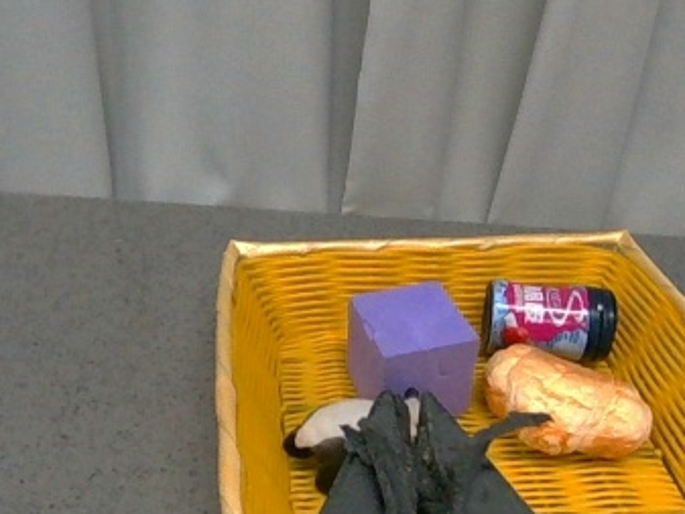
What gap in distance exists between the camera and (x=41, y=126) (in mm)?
657

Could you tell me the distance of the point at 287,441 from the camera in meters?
0.443

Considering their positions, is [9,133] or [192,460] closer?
[192,460]

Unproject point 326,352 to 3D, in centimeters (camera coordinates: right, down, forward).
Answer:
(-1.1, 6.2, 52.6)

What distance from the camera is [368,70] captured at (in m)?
0.606

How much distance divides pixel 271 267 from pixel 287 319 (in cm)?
3.7

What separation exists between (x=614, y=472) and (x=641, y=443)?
2.4 centimetres

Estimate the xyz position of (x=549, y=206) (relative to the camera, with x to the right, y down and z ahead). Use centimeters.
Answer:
(17.6, -4.3, 69.6)

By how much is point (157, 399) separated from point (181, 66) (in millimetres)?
281

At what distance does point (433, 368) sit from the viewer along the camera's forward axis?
1.483 feet

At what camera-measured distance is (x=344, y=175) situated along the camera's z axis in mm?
687

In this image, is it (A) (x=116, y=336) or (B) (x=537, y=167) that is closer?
(A) (x=116, y=336)

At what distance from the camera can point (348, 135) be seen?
2.208 ft

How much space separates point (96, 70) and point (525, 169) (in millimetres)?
354

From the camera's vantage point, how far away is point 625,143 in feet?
2.210

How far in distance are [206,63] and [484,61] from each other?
217 millimetres

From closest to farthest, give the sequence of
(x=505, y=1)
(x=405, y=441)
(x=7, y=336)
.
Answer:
(x=405, y=441) < (x=7, y=336) < (x=505, y=1)

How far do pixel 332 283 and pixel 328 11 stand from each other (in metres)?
0.211

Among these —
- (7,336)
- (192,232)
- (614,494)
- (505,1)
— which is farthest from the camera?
(192,232)

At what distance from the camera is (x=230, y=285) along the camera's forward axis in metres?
0.491

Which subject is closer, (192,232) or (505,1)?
(505,1)

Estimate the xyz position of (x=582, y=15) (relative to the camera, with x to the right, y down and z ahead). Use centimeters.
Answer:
(17.3, -17.4, 59.2)

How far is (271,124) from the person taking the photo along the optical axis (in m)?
0.652
